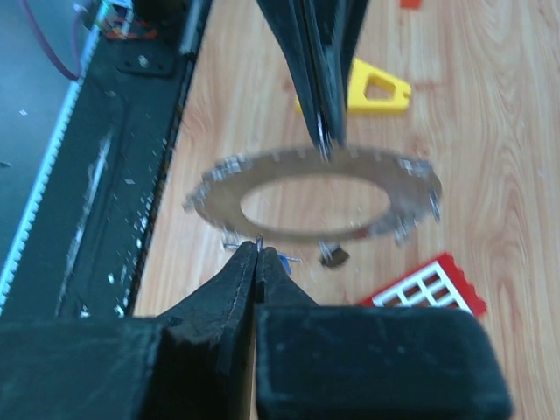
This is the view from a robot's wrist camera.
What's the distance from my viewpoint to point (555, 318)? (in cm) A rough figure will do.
37 cm
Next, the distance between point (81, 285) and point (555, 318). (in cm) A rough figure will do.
46 cm
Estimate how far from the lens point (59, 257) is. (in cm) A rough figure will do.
37 cm
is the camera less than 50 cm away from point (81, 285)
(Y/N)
Y
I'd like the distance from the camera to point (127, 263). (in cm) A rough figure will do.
37 cm
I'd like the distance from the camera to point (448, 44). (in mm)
481 mm
